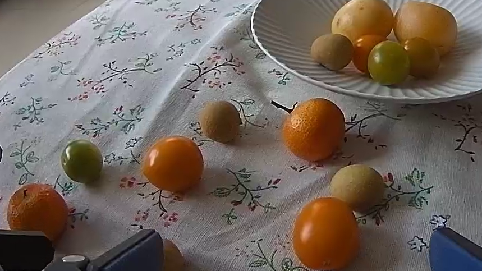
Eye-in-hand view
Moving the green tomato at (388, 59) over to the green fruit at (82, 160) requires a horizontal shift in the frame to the left.
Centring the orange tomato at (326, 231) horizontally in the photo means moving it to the left.
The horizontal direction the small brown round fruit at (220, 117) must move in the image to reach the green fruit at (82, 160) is left.
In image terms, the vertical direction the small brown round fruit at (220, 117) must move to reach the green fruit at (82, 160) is down.
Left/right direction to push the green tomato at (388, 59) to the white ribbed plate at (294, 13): left.
